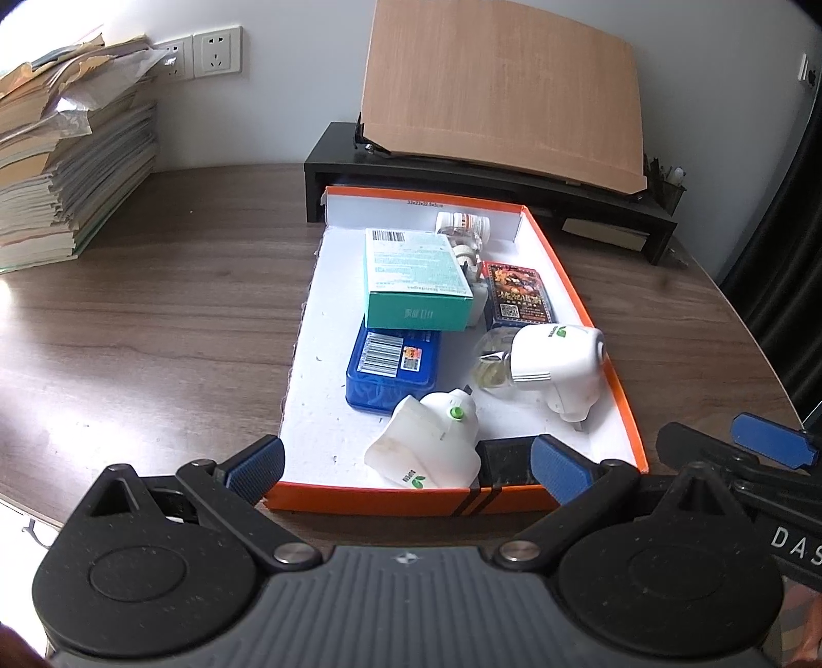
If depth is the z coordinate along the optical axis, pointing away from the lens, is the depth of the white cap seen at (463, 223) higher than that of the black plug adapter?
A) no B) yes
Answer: B) yes
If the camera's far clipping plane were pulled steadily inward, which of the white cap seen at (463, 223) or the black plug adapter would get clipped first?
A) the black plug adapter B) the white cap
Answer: B) the white cap
